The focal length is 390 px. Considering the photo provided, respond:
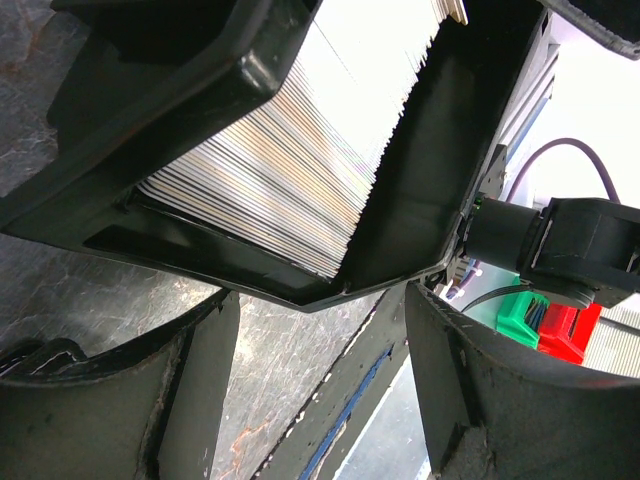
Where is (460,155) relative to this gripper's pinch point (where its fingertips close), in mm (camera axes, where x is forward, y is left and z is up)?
(1, -54, 53)

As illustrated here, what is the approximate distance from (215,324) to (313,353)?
14.6 cm

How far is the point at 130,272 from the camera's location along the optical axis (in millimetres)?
134

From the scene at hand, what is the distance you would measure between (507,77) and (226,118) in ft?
0.43

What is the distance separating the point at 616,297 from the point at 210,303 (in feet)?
1.05

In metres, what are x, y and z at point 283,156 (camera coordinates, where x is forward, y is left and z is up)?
(0.107, 0.012, 0.023)

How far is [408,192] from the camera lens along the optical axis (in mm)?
152

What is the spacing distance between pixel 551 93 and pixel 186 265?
0.63 meters

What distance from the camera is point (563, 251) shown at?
31.4 cm

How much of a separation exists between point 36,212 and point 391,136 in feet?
0.43

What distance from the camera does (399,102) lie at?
147 millimetres

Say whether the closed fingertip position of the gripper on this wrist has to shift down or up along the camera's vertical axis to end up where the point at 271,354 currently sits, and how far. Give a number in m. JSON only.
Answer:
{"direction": "down", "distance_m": 0.042}

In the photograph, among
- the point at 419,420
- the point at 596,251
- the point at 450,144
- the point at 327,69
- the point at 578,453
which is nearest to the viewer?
the point at 578,453

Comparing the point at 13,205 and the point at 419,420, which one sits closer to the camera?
the point at 13,205

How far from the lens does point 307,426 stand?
275 millimetres

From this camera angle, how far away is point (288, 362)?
0.759ft

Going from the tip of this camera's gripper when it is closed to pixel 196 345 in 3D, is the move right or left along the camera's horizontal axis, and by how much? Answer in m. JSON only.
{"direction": "left", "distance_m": 0.031}

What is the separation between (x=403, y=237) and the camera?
0.15m

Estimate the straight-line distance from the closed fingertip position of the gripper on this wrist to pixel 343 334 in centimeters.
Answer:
13.5

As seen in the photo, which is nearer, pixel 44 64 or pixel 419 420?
pixel 44 64

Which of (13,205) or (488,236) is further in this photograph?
(488,236)

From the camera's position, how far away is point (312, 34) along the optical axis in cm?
10.2

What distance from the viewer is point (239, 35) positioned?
0.173 feet

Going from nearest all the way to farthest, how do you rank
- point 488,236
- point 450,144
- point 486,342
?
point 486,342 → point 450,144 → point 488,236

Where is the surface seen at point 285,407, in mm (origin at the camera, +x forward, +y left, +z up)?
(244, 25, -104)

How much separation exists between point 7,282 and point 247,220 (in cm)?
6.8

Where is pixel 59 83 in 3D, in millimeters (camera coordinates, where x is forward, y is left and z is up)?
(101, 70, 41)
